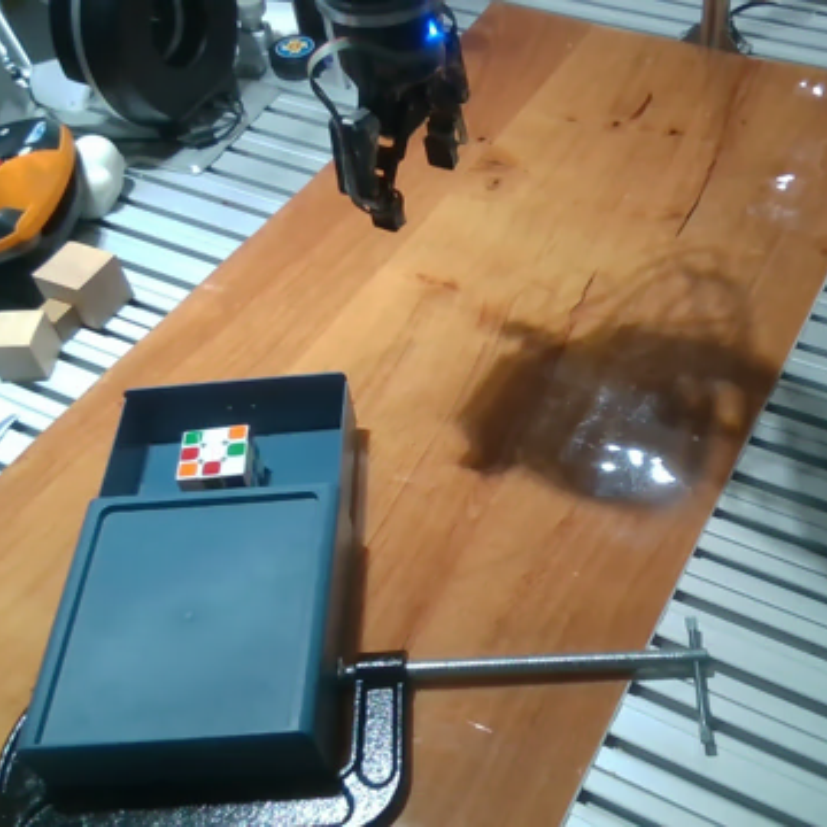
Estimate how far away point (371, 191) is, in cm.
76.3
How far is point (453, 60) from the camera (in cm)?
81.0
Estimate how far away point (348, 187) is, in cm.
76.9
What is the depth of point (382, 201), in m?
0.79
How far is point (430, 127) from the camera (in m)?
0.85
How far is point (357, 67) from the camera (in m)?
0.73
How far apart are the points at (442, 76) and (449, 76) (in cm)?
0.7
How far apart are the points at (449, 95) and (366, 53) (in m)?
0.13
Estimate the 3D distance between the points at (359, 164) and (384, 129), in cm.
3.5
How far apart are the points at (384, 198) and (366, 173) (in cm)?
4.3
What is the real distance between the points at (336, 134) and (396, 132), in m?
0.05
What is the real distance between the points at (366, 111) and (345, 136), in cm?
2.8
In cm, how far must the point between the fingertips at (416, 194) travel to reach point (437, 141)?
4.8
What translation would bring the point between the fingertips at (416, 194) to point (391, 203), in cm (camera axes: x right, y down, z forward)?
-1.3, 1.7, -5.1
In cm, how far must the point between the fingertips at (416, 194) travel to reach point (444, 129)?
5.6
